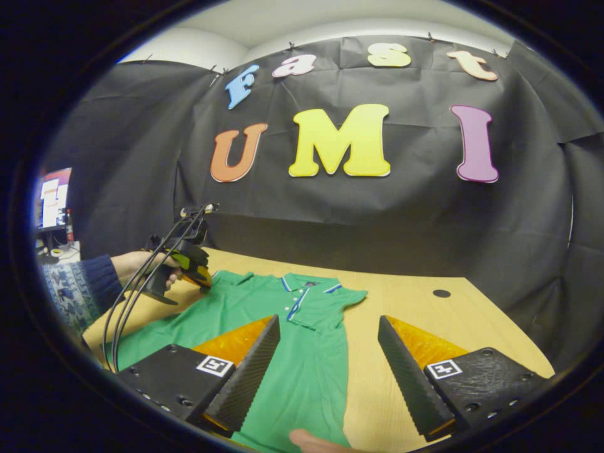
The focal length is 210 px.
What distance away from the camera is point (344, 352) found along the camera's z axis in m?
0.27

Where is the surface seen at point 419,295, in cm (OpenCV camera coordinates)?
(30.9, 21.2, 44.3)

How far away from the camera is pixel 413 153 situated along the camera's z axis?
50.7 cm

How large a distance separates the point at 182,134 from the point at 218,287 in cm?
98.8

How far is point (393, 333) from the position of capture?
0.334 feet

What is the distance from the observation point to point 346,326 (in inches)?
13.80

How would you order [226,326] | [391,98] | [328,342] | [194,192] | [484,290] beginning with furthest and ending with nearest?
[194,192] > [391,98] > [484,290] > [226,326] > [328,342]

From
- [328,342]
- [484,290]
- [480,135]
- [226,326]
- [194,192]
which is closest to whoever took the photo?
[328,342]

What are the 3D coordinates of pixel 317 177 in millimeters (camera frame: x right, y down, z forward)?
(49, -189, 660)

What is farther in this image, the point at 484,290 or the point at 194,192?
the point at 194,192

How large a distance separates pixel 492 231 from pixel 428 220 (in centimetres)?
23.9

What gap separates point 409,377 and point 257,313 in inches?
15.28

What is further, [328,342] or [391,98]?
[391,98]

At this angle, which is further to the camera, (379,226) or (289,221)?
(289,221)

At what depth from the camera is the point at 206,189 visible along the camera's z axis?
865 mm

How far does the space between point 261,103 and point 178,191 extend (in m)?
0.65

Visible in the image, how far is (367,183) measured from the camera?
58.7 cm

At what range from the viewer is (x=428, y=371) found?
0.167 ft

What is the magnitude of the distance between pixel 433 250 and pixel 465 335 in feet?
1.16

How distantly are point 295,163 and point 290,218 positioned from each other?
22.2cm

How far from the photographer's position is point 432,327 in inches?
11.68

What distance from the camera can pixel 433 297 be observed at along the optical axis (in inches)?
16.39

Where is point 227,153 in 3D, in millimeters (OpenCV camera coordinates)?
(-352, -376, 819)
